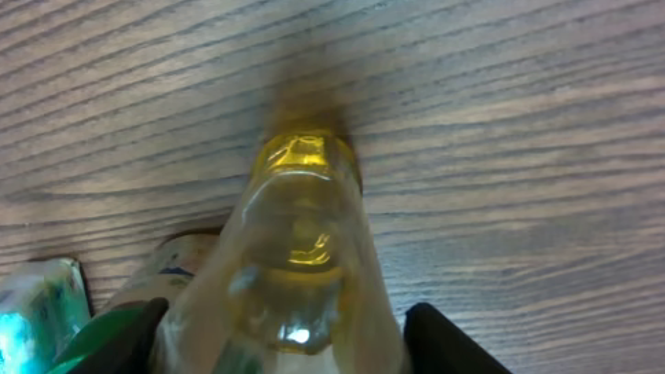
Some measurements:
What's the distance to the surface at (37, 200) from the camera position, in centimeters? Around 19.4 centimeters.
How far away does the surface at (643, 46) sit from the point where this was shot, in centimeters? Looks like 17.2 centimeters.
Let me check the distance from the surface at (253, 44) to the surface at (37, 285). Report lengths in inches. Straight line: 5.2 inches.
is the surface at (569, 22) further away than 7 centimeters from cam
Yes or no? Yes.
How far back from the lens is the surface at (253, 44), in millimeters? Maybe 173 millimeters.
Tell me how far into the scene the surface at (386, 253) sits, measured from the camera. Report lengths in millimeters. Around 198 millimeters.
